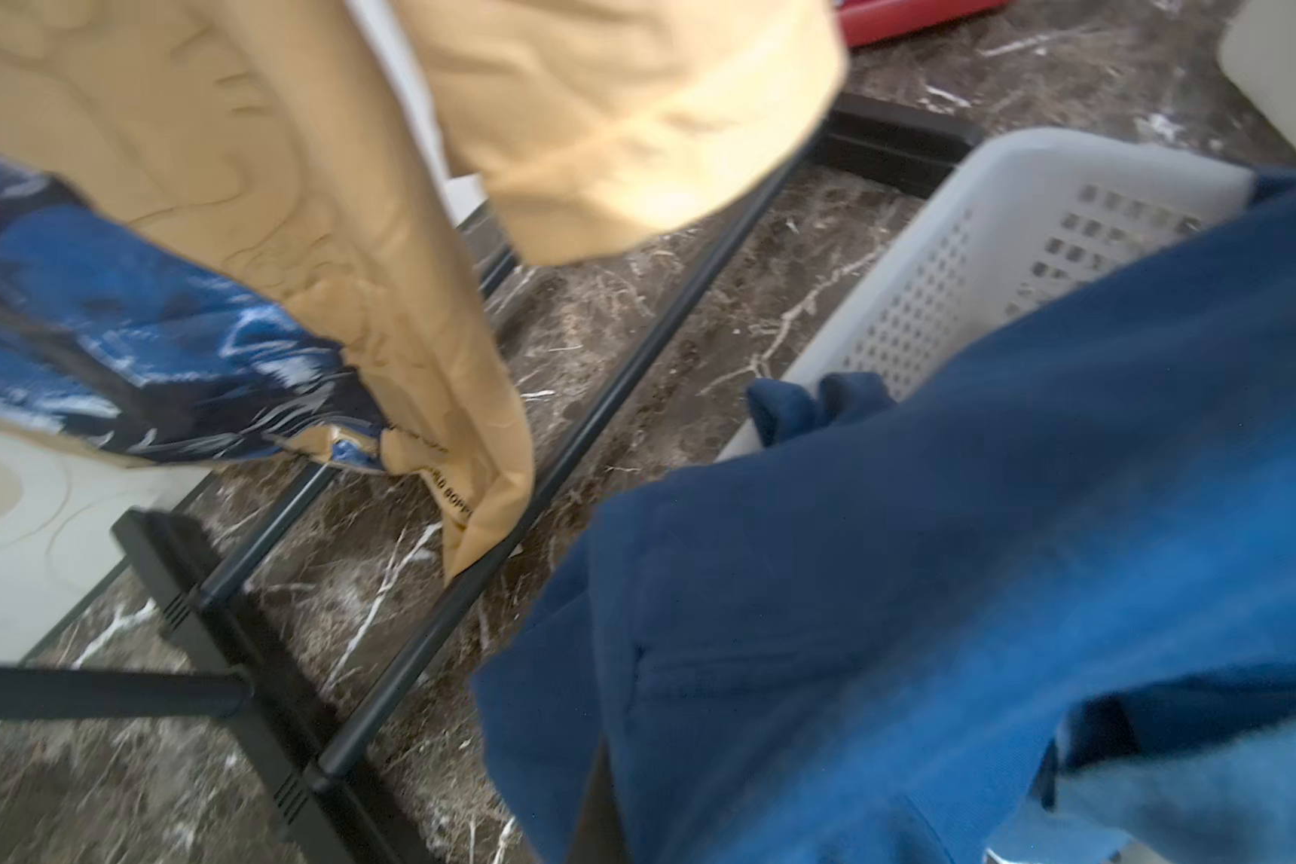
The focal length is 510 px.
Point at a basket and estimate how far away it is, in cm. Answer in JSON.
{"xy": [1056, 205], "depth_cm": 26.4}
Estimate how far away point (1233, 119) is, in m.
0.36
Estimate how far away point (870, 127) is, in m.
0.38
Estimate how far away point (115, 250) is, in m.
0.16
